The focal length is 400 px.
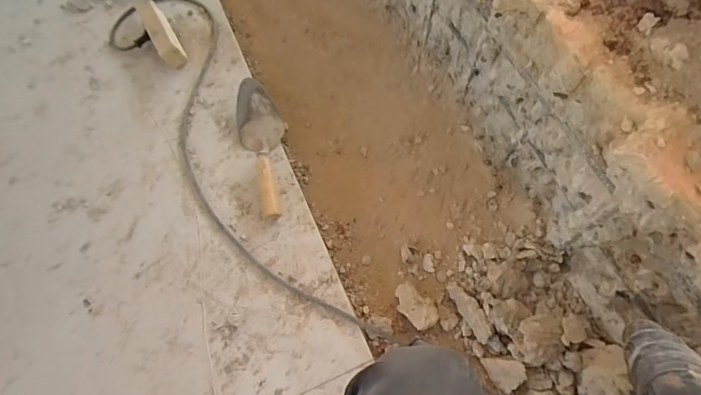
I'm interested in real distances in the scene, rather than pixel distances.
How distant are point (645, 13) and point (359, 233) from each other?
1.766 ft

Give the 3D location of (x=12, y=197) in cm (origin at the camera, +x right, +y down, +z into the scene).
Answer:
(-65.9, -0.1, 78.7)

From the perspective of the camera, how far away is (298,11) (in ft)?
3.26

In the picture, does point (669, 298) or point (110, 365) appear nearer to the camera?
point (669, 298)

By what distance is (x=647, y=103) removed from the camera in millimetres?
509

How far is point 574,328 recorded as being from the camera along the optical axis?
1.966 feet

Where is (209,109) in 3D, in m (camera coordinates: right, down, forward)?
(-0.299, -0.187, 0.854)

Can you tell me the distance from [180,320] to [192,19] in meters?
0.70

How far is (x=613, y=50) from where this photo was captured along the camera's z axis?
1.799 ft

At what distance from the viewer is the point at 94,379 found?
67.2 cm

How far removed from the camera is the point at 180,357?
2.199 ft

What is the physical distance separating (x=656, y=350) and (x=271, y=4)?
1012 millimetres

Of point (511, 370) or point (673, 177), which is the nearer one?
point (673, 177)

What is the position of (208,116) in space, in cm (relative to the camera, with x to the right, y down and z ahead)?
(-29.9, -17.0, 84.6)

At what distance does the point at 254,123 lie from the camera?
804 mm

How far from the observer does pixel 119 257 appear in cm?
73.3

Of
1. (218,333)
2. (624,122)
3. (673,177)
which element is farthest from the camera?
(218,333)

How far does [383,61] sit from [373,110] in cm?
13.3

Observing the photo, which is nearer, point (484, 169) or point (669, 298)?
point (669, 298)

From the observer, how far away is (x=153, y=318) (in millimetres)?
689

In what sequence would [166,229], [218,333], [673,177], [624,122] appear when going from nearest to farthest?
[673,177], [624,122], [218,333], [166,229]

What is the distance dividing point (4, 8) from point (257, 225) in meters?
0.87

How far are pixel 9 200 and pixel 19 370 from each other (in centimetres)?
31.4
